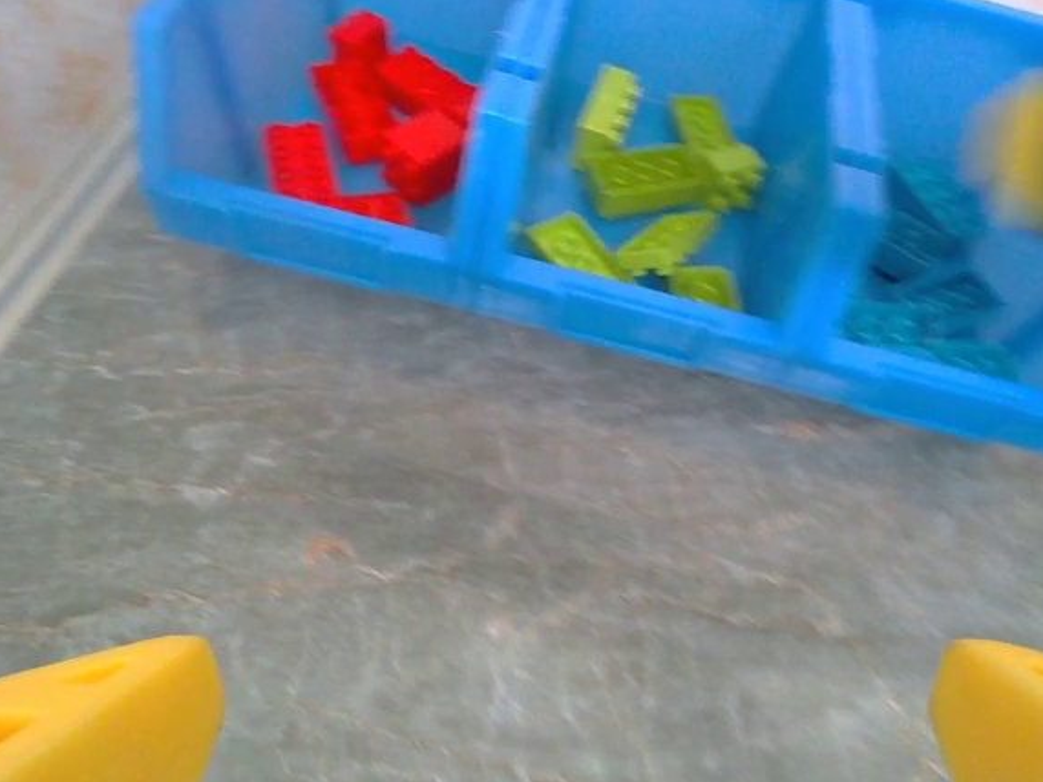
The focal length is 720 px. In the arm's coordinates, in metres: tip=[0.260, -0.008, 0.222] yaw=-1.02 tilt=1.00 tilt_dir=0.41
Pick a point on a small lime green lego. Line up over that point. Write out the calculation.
Small lime green lego: pixel (609, 108)
Going straight down, the gripper lands at: (462, 772)
Gap right in the picture ≈ 0.056 m
Gap up in the picture ≈ 0.348 m
Picture right, in the arm's axes = (cos(yaw), sin(yaw)) = (cos(-1.02), sin(-1.02)) = (0.523, -0.852)
Picture up, in the arm's axes = (-sin(yaw), cos(yaw)) = (0.852, 0.523)
Move = gap right × picture right + gap up × picture up = 0.056 × (0.523, -0.852) + 0.348 × (0.852, 0.523) = (0.326, 0.134) m
Target = tip + move = (0.260, -0.008) + (0.326, 0.134) = (0.586, 0.126) m
Distance to move = √(0.326² + 0.134²) = 0.352 m
Already lined up (within 0.02 m)? 0.352 ≥ 0.02, so no
